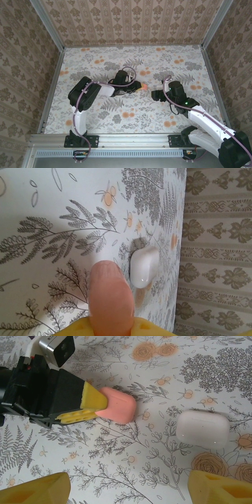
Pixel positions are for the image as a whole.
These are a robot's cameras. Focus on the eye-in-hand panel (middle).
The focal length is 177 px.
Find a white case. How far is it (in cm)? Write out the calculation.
Position in the image: (144, 266)
Edge pixels: (144, 247), (144, 287)
Span in the image = 287 - 247 = 40 px
Real span ≈ 4.6 cm
Depth = focal length × real span / span in the image = 177 × 4.6 / 40 = 20.4 cm
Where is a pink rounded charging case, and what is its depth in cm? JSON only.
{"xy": [109, 308], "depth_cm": 7.3}
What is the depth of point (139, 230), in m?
0.21
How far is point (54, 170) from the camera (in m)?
0.09
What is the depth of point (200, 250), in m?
0.56
